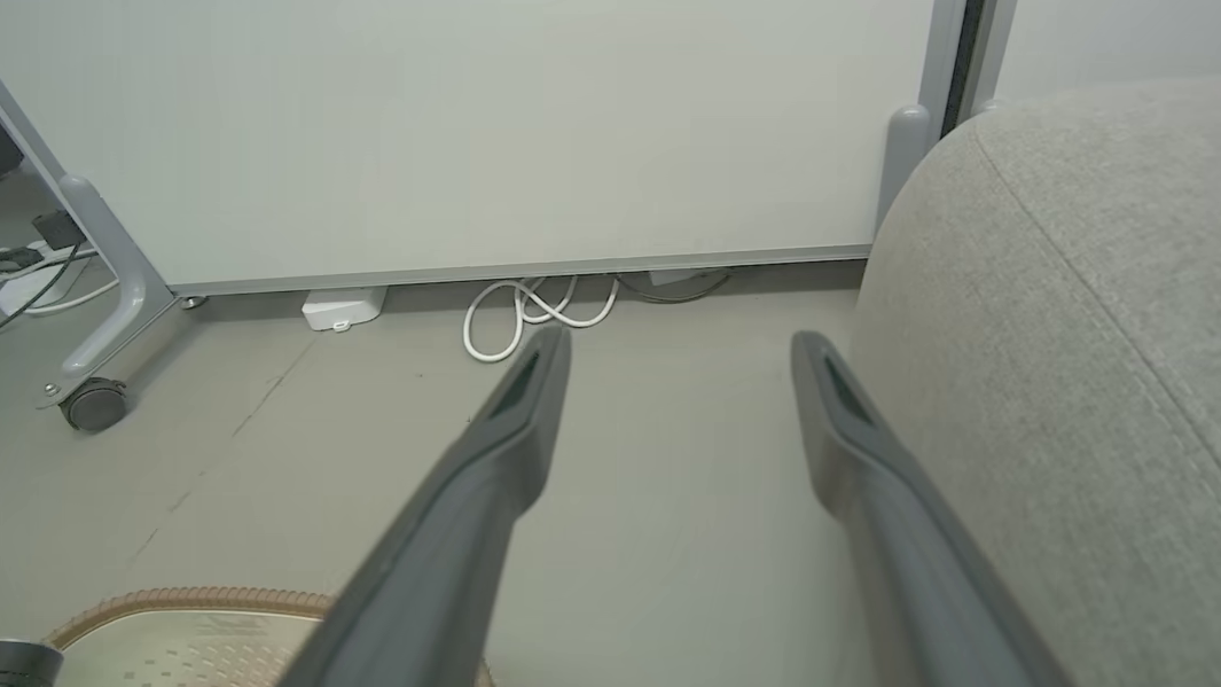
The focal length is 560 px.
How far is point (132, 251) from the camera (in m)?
0.69
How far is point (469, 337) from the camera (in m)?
0.72
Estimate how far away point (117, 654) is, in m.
0.31
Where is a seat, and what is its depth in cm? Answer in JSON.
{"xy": [1160, 311], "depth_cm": 16.0}
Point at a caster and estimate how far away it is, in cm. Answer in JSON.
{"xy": [95, 404], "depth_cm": 62.6}
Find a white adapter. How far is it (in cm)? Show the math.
Location: (343, 309)
Endpoints: (303, 312), (381, 308)
Apparent size = sqrt((381 - 303)^2 + (312 - 308)^2) = 78 px
Physical size: about 9.9 cm
Distance from the camera = focal length * physical size / apparent size = 560 * 9.9 / 78 = 71.1 cm
